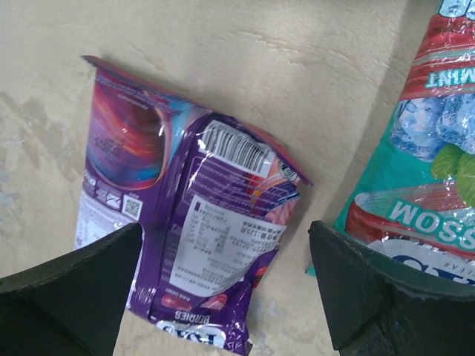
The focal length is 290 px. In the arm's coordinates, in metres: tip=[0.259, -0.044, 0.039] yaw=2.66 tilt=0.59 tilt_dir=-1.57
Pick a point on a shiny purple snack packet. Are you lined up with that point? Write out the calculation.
Shiny purple snack packet: pixel (206, 182)
Where the gripper would land: (225, 228)
Offset right in the picture ≈ -0.008 m
Offset up in the picture ≈ 0.026 m
Picture right, in the arm's axes = (cos(yaw), sin(yaw)) = (cos(2.66), sin(2.66)) = (-0.886, 0.463)
Picture up, in the arm's axes = (-sin(yaw), cos(yaw)) = (-0.463, -0.886)
Move = offset right * picture right + offset up * picture up = -0.008 * (-0.886, 0.463) + 0.026 * (-0.463, -0.886) = (-0.005, -0.027) m
Goal = tip + move = (0.259, -0.044) + (-0.005, -0.027) = (0.254, -0.071) m
Distance to move = sqrt((-0.005)^2 + (-0.027)^2) = 0.027 m
Lined up (within 0.02 m)? 0.027 >= 0.02, so no
